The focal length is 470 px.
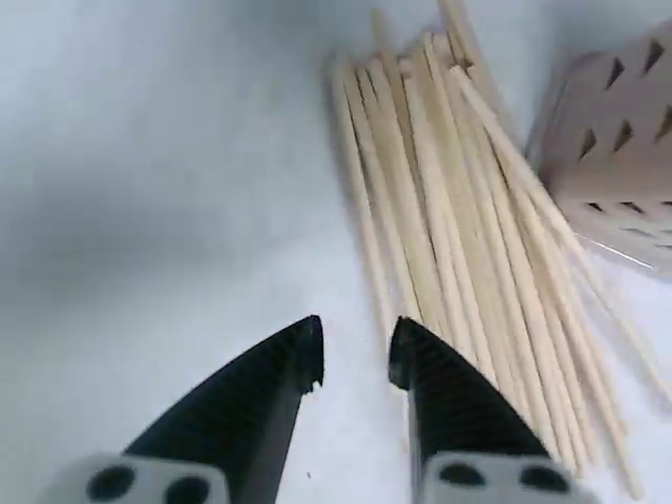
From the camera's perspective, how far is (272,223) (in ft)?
0.566

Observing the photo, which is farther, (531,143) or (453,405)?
(531,143)

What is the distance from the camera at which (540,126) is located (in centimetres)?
18.7

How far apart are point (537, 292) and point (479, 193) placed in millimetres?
46

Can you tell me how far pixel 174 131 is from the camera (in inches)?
6.42

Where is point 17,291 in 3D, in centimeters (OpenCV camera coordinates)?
(-11.0, 1.3, 15.8)

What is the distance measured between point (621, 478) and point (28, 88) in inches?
11.04

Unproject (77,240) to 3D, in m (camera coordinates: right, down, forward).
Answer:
(-0.091, -0.004, 0.160)

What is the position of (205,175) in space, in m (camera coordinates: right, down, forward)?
(-0.050, -0.027, 0.167)

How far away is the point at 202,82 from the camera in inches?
6.43

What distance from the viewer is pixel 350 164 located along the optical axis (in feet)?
0.571

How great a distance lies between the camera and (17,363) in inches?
6.31

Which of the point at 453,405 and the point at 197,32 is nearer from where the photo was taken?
the point at 453,405

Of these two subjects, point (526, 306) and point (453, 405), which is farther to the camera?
point (526, 306)

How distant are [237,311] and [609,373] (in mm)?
158

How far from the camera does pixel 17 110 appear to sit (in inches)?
6.00

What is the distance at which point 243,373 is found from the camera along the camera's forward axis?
0.105m

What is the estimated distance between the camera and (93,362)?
0.541ft

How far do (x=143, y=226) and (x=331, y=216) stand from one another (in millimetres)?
66

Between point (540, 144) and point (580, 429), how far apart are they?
12.2 centimetres

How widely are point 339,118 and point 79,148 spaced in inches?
3.48
